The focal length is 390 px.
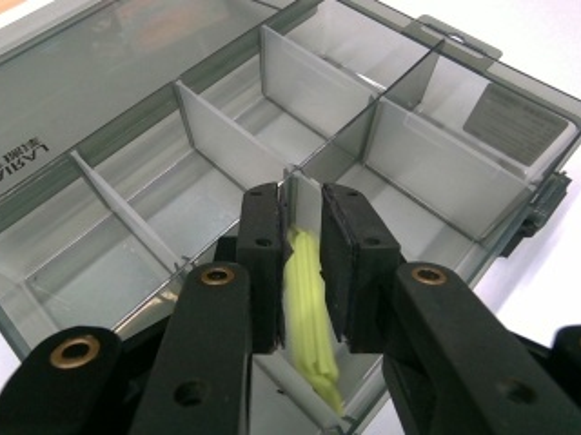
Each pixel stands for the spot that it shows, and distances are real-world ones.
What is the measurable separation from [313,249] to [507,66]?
4.26 inches

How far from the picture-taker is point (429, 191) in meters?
0.166

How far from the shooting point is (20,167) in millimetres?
163

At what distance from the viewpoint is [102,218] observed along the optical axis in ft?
0.541

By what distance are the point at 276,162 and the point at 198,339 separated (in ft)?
0.287

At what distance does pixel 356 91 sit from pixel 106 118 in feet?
0.406

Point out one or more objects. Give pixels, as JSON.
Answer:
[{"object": "yellow-green strip", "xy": [307, 314]}]

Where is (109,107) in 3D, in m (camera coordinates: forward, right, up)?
(0.196, -0.092, 0.056)

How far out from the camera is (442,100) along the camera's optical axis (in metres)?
0.190

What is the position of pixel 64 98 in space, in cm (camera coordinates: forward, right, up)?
(19.8, -11.8, 6.2)

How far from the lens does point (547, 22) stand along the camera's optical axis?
9.59 inches

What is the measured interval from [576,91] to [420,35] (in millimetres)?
103

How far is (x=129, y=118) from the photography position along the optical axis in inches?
5.74

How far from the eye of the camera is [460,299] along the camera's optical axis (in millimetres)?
68

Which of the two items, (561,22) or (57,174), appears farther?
(561,22)

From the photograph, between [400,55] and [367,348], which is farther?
[400,55]

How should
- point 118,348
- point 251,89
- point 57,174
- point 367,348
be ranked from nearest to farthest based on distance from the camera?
point 118,348 → point 367,348 → point 57,174 → point 251,89

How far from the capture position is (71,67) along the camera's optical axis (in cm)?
21.0
